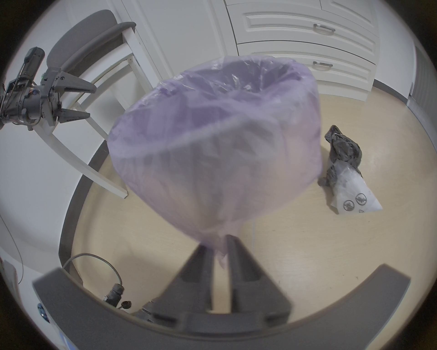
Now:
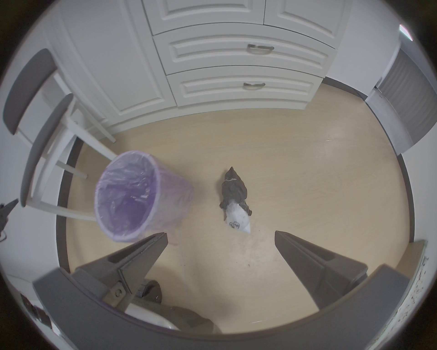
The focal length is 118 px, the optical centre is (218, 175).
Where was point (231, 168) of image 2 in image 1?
[333, 126]
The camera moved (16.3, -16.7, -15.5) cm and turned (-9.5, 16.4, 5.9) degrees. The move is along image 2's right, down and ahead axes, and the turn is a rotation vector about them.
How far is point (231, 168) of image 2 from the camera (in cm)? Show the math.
Same point in image 1: (333, 126)
Lens distortion: too large to triangulate
Depth ≈ 41.4 cm
